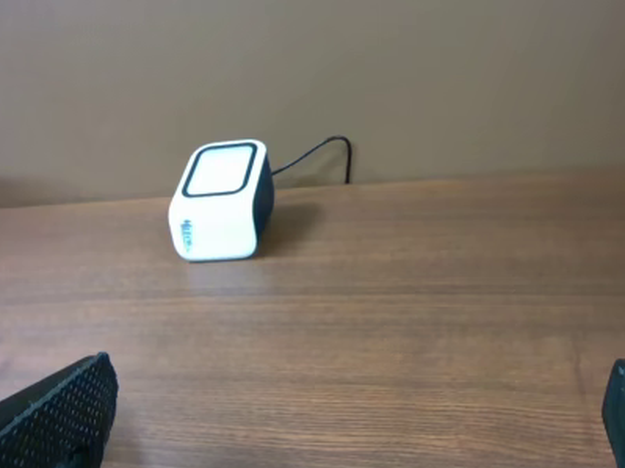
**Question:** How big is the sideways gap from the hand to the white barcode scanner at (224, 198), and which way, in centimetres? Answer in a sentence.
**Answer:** The TCP must translate sideways to align with the white barcode scanner at (224, 198), by 13.7 centimetres left.

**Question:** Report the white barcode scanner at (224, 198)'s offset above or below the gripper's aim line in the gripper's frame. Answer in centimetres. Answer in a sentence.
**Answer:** The up/down offset of the white barcode scanner at (224, 198) from the tool axis, in the tool frame, is 14.0 centimetres down.

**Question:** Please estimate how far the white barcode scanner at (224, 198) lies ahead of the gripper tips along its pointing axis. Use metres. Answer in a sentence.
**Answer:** In the pointing direction, the distance still to close between the jaws and the white barcode scanner at (224, 198) is 0.385 metres.

